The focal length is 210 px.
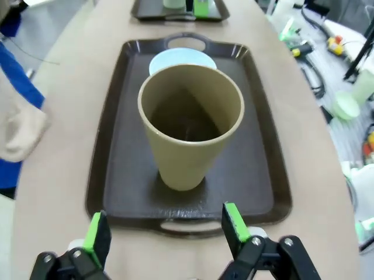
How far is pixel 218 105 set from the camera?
21.3 cm

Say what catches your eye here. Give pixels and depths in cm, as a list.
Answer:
- tan tumbler (189,125): 27.0 cm

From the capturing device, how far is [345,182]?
318 millimetres

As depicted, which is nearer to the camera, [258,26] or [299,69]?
[299,69]

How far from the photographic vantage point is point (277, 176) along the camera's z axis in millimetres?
299

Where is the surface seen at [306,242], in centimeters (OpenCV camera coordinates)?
(19.3, 15.1, 26.4)

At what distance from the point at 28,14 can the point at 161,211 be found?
3.86 metres

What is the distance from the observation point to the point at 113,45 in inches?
18.14

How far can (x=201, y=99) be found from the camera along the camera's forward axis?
225mm

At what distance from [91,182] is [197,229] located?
157 mm

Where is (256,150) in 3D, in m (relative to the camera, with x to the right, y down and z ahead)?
(0.121, 0.010, 0.333)

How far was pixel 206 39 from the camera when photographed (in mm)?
443

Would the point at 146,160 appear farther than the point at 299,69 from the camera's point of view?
No

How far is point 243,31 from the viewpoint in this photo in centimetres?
52.7

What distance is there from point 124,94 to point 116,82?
0.03 m

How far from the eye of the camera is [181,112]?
0.25 metres

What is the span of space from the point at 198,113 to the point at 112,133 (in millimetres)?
159

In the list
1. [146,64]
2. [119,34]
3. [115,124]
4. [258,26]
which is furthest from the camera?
[258,26]
